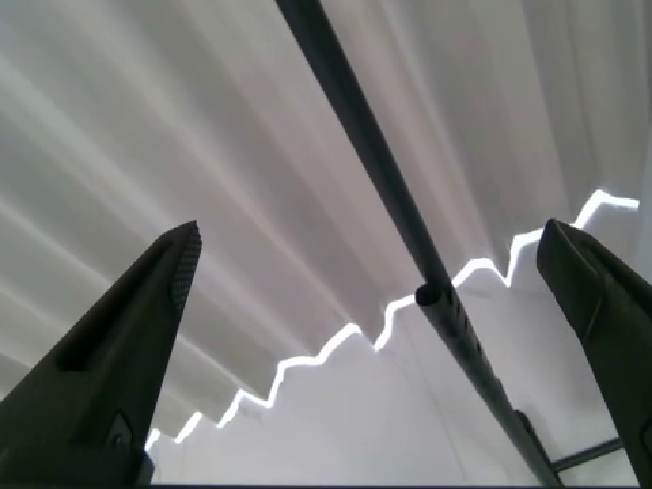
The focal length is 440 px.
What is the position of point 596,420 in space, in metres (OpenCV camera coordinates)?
(0.551, 0.358, 0.873)

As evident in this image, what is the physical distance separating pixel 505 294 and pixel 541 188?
0.30 meters

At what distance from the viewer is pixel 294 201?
3.250 ft

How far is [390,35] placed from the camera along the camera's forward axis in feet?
2.64

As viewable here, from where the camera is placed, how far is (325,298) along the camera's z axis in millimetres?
1158

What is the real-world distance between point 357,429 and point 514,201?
70.1 centimetres

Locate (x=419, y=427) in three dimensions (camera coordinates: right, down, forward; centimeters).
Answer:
(22.4, 43.9, 104.6)

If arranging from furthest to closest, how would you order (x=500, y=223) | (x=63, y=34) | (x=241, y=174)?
(x=500, y=223) → (x=241, y=174) → (x=63, y=34)

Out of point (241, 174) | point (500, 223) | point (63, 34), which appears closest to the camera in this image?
point (63, 34)

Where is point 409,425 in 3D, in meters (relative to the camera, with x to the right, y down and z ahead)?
(0.204, 0.441, 1.060)

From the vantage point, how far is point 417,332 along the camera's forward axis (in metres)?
1.23

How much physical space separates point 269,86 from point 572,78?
0.63 meters

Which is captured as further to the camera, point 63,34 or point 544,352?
point 544,352

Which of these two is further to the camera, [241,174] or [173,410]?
[173,410]

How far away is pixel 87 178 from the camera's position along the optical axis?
86.7 centimetres

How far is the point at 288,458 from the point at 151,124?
0.89 meters

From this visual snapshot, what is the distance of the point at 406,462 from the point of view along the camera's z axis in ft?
3.30

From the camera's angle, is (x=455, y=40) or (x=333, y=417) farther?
(x=333, y=417)

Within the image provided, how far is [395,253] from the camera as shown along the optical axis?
1152 mm

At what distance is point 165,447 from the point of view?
1.39m

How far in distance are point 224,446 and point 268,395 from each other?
18.5 centimetres

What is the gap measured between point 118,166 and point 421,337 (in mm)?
856

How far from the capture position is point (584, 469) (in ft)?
2.73
